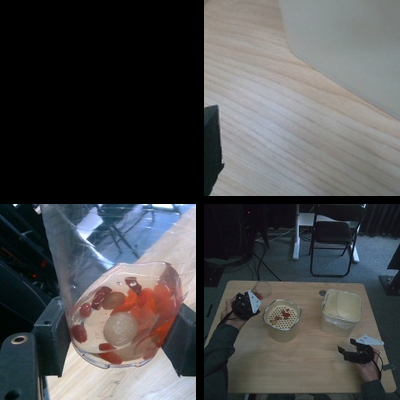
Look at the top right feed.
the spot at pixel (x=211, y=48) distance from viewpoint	23.4 centimeters
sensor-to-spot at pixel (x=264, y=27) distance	24.7 centimeters
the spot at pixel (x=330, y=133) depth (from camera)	17.1 centimeters
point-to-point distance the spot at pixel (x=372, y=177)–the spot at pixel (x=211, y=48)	16.9 centimeters
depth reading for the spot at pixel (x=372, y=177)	15.1 centimeters
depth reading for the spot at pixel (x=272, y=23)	25.0 centimeters
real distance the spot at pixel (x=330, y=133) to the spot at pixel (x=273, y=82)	6.1 centimeters
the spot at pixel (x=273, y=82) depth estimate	20.3 centimeters
